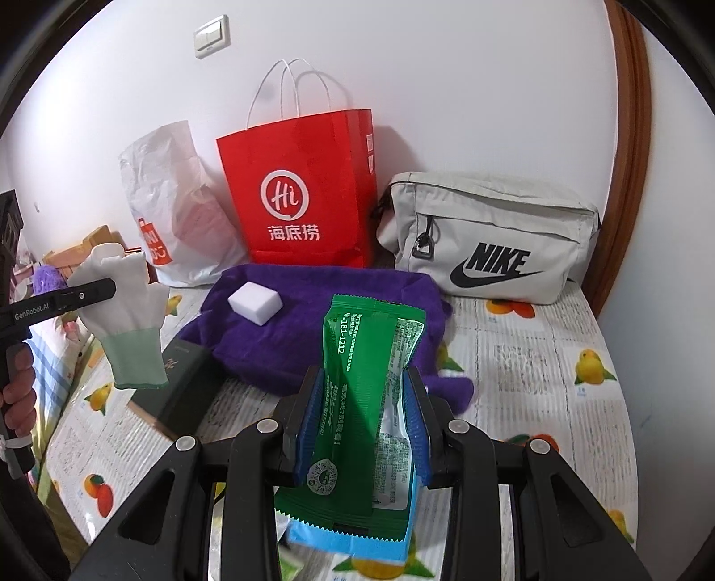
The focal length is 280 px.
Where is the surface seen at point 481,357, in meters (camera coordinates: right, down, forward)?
(0.149, 0.068, 0.323)

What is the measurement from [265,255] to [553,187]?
529 millimetres

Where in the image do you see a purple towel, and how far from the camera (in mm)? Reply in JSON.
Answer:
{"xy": [313, 326], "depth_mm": 382}

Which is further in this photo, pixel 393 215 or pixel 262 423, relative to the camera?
pixel 393 215

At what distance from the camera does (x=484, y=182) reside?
344mm

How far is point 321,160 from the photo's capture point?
13.31 inches

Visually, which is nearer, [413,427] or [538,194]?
[413,427]

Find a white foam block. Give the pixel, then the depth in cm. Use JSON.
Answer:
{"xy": [256, 303], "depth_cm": 37.6}

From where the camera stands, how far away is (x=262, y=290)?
398 millimetres

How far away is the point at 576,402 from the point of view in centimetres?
24.7

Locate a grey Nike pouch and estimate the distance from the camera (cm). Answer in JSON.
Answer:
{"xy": [487, 237], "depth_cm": 34.3}

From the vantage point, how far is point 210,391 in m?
0.29

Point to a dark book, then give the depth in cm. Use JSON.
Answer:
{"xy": [179, 389], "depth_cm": 24.4}

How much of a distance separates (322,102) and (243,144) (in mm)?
163

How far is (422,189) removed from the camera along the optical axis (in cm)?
35.4

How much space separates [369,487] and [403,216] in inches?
14.42

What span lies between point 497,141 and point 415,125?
0.14 meters

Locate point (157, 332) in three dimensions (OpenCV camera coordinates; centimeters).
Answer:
(-18.5, 2.5, 19.5)

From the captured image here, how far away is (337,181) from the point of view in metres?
0.35

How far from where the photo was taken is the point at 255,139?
1.089ft

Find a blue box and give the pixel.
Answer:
(353, 543)

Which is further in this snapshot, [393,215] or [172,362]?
[393,215]

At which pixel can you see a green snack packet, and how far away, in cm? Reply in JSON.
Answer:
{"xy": [362, 393], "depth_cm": 11.0}
